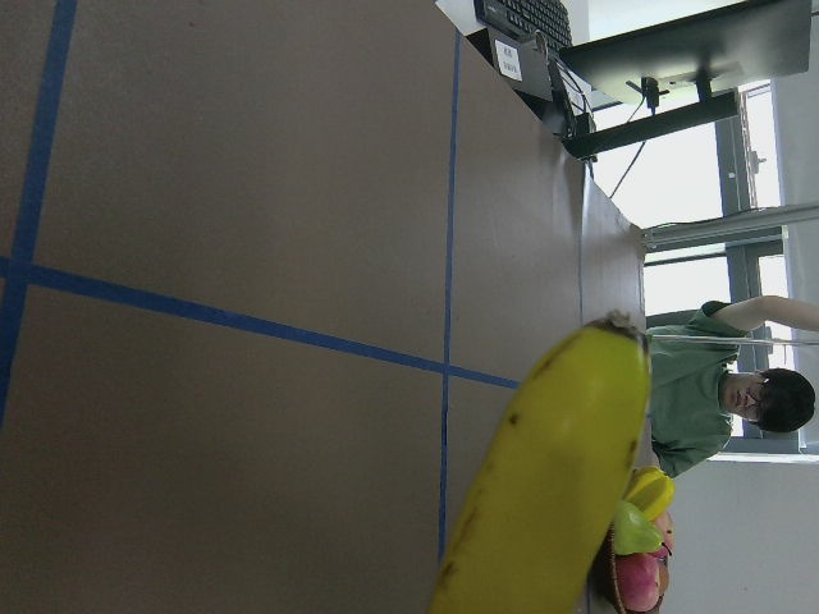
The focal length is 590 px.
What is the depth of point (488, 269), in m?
0.697
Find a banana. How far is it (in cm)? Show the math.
Position in the image: (550, 482)
Opposite edges: (490, 449), (616, 503)
Apparent size = √((616 - 490)² + (503 - 449)²) = 137 px
Actual size ≈ 3.1 cm
Distance from the camera = focal length · actual size / apparent size = 590 · 3.1 / 137 = 13.4 cm
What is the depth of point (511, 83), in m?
0.903
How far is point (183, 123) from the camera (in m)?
0.372
